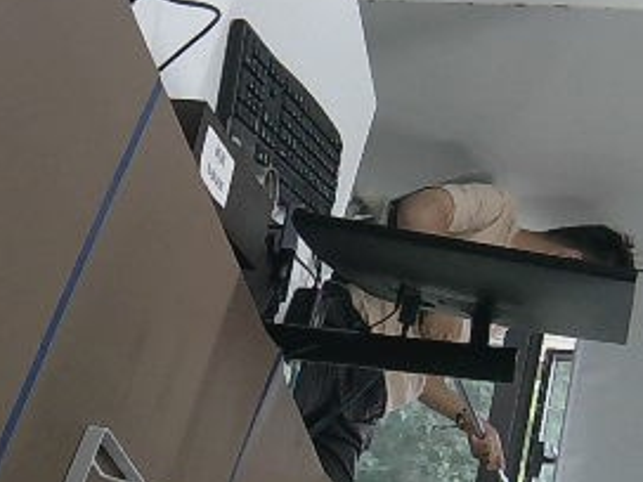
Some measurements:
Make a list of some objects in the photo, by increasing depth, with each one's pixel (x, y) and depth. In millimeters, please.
- black computer monitor: [485, 284], 1086 mm
- black keyboard: [263, 105], 1259 mm

